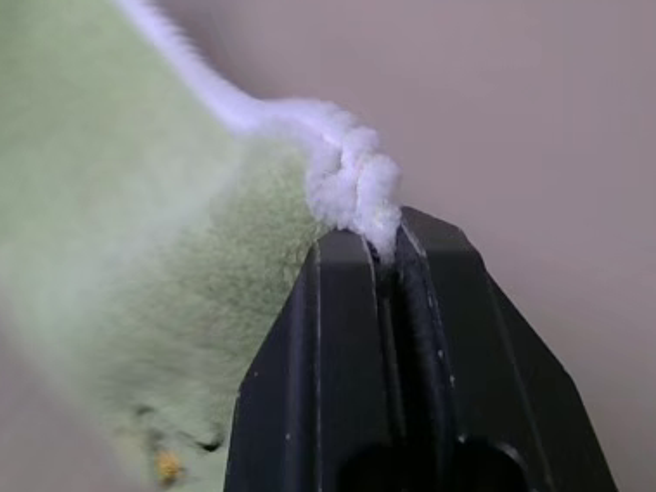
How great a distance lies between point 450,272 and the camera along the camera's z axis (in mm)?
74

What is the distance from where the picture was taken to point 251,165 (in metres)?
0.107

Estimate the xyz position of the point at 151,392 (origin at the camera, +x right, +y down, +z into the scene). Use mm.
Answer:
(-34, 28, 134)

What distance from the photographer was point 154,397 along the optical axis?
0.439ft

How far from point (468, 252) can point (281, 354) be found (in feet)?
0.080

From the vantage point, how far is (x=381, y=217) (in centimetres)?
8.9

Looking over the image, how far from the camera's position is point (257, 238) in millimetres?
106

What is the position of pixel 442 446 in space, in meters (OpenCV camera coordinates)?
(0.010, 0.018, 0.064)

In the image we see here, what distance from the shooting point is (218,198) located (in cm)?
11.5

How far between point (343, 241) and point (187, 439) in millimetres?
66

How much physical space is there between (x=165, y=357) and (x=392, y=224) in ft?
0.198

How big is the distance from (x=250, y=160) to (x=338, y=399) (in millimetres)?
55

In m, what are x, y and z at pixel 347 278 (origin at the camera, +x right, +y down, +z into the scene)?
(0.002, 0.003, 0.075)

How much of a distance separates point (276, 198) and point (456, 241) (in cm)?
3.3

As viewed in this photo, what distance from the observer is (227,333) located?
11.5cm

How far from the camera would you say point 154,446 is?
139 millimetres

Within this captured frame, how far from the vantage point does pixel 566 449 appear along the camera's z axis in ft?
0.205
